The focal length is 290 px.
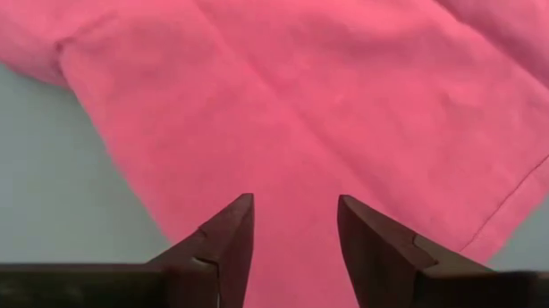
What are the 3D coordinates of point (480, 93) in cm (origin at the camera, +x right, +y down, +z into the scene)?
(12.5, -3.7, 17.6)

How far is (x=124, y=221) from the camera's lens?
166 millimetres

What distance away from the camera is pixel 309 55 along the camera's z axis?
18.0 centimetres

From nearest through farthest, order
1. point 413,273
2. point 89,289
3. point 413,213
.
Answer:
1. point 89,289
2. point 413,273
3. point 413,213

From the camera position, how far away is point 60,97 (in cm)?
17.9

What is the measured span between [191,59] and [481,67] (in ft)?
0.583

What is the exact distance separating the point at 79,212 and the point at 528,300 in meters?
0.197

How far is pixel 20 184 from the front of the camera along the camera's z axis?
171 millimetres

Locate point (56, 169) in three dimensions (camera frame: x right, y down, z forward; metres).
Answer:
(-0.131, 0.009, 0.172)

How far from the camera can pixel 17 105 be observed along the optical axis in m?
0.178

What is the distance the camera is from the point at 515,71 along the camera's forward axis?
17.7 cm

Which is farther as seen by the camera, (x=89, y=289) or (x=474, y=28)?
(x=474, y=28)

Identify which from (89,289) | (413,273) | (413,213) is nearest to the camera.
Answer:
(89,289)

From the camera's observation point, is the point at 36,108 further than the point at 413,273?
Yes

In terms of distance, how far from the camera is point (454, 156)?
170mm

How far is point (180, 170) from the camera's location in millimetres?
168

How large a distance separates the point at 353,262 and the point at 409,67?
13.8 cm

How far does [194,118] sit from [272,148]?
50mm

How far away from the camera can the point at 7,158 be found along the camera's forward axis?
0.570ft

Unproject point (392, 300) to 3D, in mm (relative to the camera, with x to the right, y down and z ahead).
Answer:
(28, 35, 69)

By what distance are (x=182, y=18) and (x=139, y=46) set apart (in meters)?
0.032

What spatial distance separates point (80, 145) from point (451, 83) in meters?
0.230
